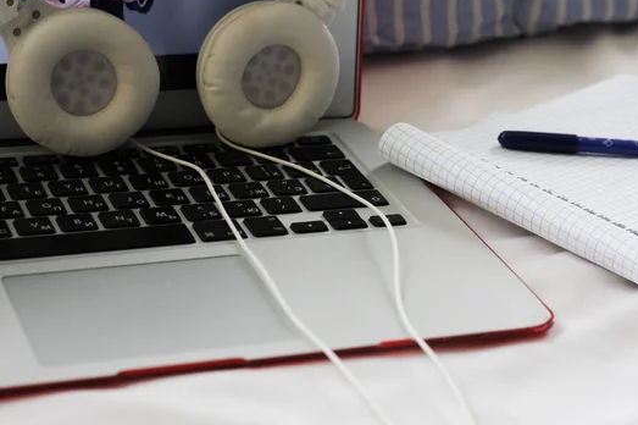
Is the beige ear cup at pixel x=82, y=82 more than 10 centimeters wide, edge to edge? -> No
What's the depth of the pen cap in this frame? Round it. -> About 87 centimeters
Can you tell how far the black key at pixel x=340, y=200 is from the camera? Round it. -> About 83 centimeters
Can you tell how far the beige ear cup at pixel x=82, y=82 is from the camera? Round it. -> About 84 centimeters
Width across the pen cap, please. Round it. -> About 1 centimeter
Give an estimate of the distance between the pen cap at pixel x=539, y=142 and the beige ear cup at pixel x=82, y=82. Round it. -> About 23 centimeters
